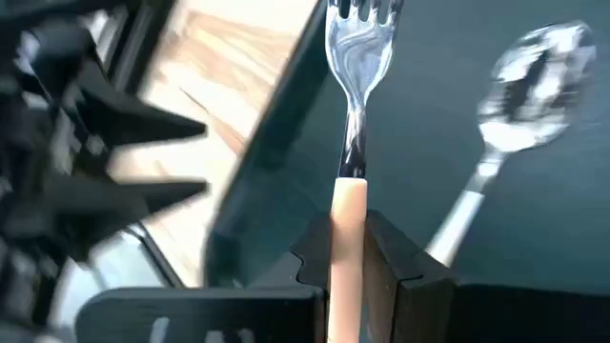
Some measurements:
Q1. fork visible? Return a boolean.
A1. True

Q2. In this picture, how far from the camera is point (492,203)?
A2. Roughly 5.7in.

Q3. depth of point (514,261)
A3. Roughly 5.4in.

